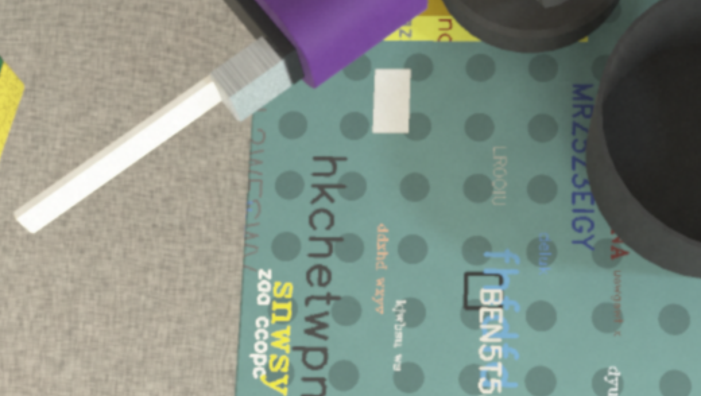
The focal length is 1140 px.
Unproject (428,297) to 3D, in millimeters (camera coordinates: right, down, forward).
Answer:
(51, 65, 748)

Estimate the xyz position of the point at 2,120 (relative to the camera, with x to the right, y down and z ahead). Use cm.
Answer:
(-13.5, -3.0, 44.6)

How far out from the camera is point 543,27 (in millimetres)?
747

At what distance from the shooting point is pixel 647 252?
28.23 inches

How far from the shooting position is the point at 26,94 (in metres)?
1.768

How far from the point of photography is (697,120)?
2.469 feet

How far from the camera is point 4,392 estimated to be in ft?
5.450

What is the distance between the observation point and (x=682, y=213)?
0.739 metres

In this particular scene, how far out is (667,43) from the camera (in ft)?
2.478

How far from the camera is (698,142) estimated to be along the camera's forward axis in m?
0.749

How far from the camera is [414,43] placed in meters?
0.790

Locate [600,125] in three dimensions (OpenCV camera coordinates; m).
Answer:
(0.147, -0.042, 0.665)

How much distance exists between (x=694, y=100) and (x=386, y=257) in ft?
0.760
